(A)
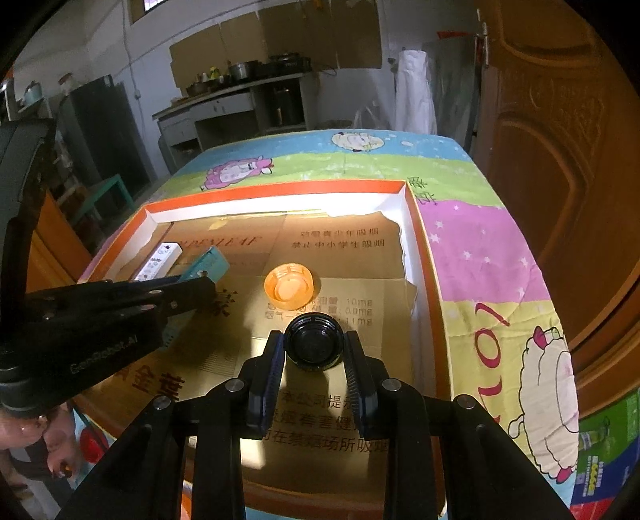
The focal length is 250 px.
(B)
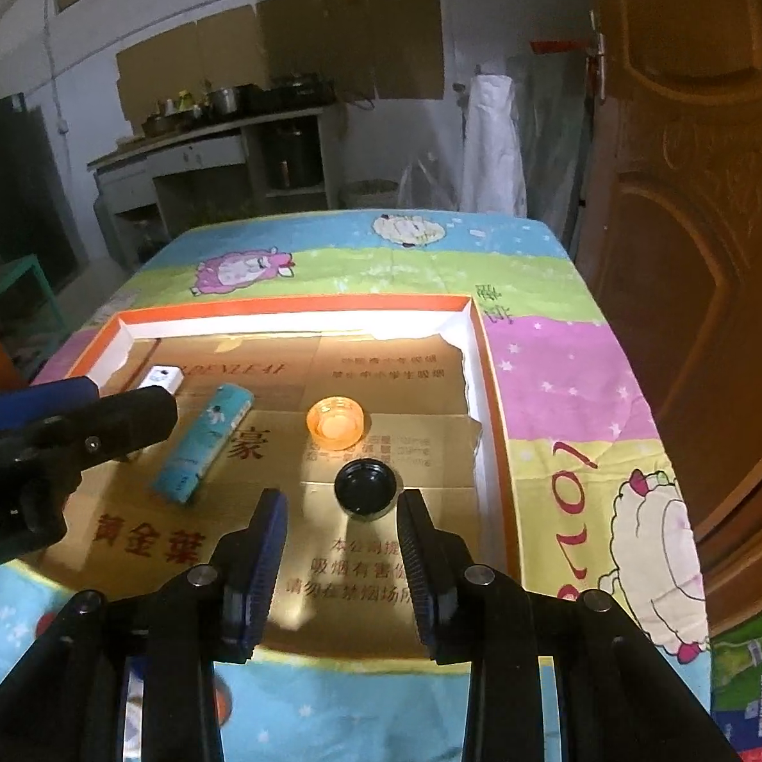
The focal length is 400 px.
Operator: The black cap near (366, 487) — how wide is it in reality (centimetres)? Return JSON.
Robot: {"result_cm": 3.1}
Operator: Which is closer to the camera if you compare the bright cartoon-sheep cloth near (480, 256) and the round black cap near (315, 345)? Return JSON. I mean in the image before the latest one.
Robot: {"result": "round black cap"}
